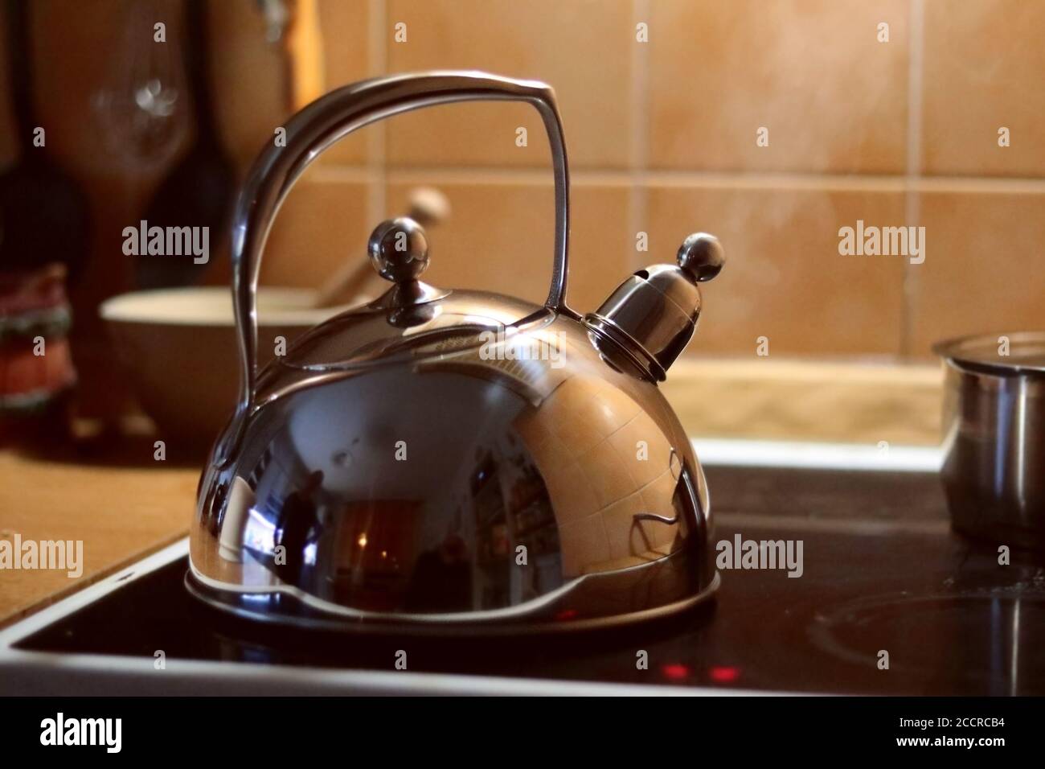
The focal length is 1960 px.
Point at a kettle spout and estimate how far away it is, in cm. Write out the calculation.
Position in the image: (658, 306)
Edges: (620, 351), (717, 239)
Span in the image = sqrt((717 - 620)^2 + (351 - 239)^2) = 148 px
Real span ≈ 6.4 cm
Distance from the camera = focal length * real span / span in the image = 1960 * 6.4 / 148 = 84.8 cm
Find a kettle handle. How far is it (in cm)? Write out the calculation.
Position in the image: (342, 124)
Edges: (232, 240), (552, 89)
Span in the image = sqrt((552 - 232)^2 + (240 - 89)^2) = 354 px
Real span ≈ 14.6 cm
Distance from the camera = focal length * real span / span in the image = 1960 * 14.6 / 354 = 80.8 cm
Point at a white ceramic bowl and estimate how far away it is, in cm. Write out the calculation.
Position in the image: (198, 350)
Edges: (128, 372), (347, 306)
Span in the image = sqrt((347 - 128)^2 + (372 - 306)^2) = 229 px
Real span ≈ 13.3 cm
Distance from the camera = focal length * real span / span in the image = 1960 * 13.3 / 229 = 113.8 cm
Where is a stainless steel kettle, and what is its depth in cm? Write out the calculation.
Position in the image: (455, 431)
Edges: (241, 339), (710, 540)
Span in the image = sqrt((710 - 241)^2 + (540 - 339)^2) = 510 px
Real span ≈ 20.3 cm
Distance from the camera = focal length * real span / span in the image = 1960 * 20.3 / 510 = 78.0 cm
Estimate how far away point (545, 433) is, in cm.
77.7
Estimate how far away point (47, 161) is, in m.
1.319
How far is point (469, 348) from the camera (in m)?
0.792
